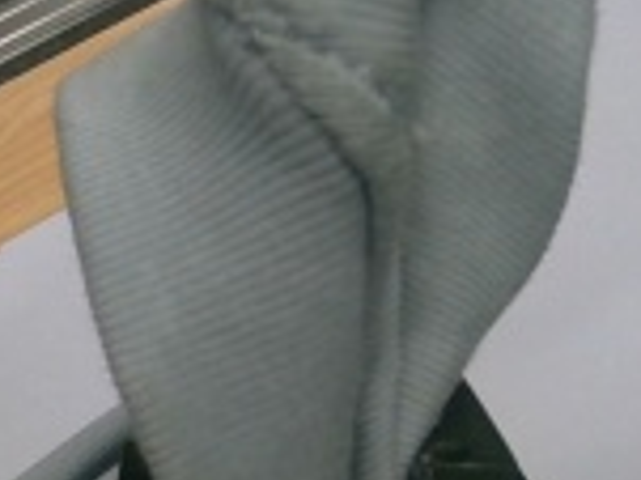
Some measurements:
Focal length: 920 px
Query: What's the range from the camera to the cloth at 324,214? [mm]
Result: 72 mm
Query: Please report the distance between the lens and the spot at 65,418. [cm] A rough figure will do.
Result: 36 cm
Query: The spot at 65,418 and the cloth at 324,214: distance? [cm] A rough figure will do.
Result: 31 cm
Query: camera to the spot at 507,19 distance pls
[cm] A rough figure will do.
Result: 8 cm
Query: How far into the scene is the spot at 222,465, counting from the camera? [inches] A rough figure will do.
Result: 3 in
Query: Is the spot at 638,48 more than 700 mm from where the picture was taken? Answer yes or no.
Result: no
